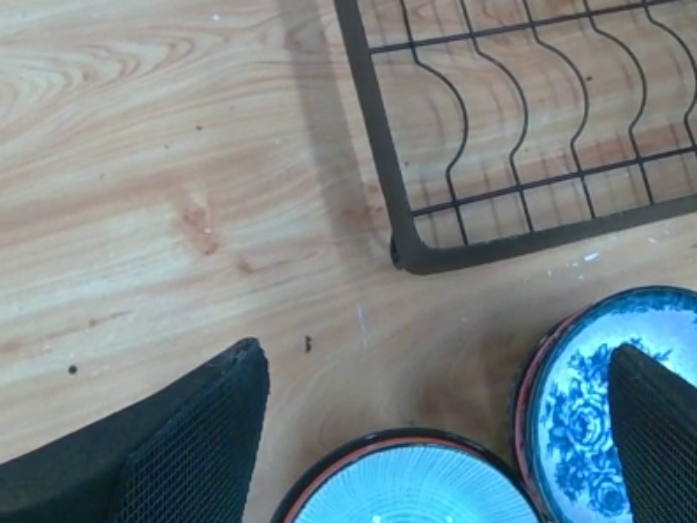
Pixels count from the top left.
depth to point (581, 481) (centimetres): 33
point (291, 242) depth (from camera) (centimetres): 40
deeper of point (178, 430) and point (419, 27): point (419, 27)
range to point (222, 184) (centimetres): 40
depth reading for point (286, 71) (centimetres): 42
